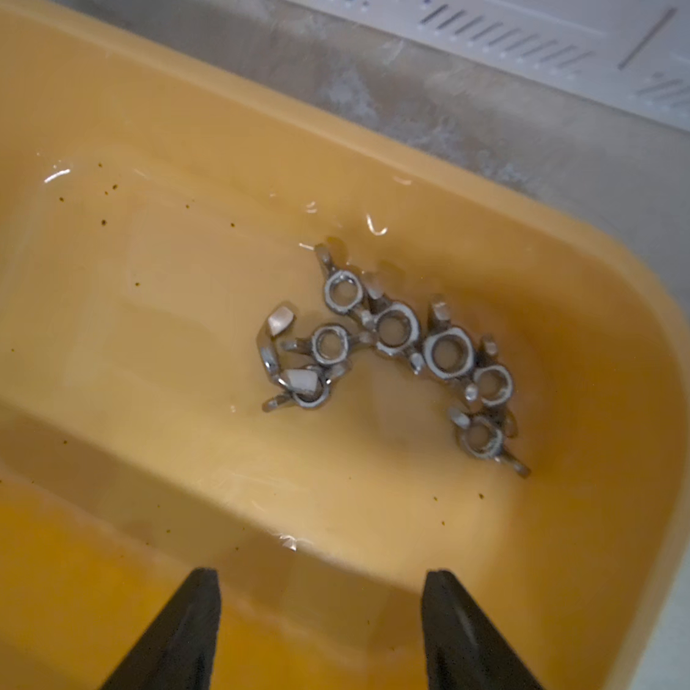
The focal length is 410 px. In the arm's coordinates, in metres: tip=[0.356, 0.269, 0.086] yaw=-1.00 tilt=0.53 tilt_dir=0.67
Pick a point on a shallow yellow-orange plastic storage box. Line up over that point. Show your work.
Shallow yellow-orange plastic storage box: pixel (48, 212)
Going straight down, the gripper lands at: (332, 511)
Error right in the picture ~ -0.119 m
Error up in the picture ~ 0.113 m
Picture right, in the arm's axes = (cos(yaw), sin(yaw)) = (cos(-1.00), sin(-1.00)) = (0.540, -0.841)
Picture up, in the arm's axes = (-sin(yaw), cos(yaw)) = (0.841, 0.540)
Move = error right * picture right + error up * picture up = -0.119 * (0.540, -0.841) + 0.113 * (0.841, 0.540) = (0.031, 0.161) m
New position = tip + move = (0.356, 0.269) + (0.031, 0.161) = (0.387, 0.430) m
Distance to move = sqrt(0.031**2 + 0.161**2) = 0.164 m
Lined up to begin with (within 0.02 m)? 0.164 >= 0.02, so no
